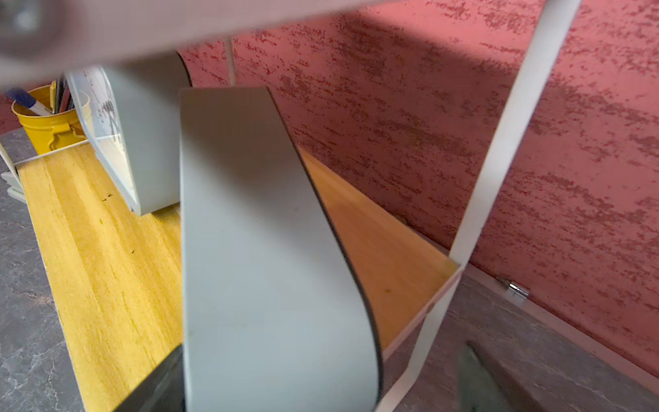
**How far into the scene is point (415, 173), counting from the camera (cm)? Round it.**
44 cm

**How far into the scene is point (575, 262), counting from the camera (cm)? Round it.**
37 cm

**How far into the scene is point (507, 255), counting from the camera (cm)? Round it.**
42 cm

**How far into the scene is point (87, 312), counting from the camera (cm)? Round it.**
18 cm

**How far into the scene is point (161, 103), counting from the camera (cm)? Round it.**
18 cm

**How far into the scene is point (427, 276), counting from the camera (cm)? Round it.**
21 cm

